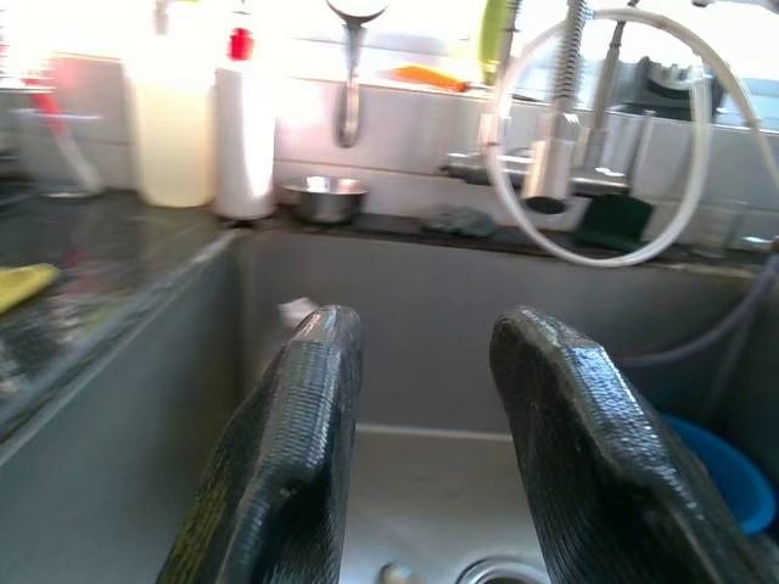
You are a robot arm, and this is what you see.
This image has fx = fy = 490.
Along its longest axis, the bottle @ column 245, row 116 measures 0.161 m.
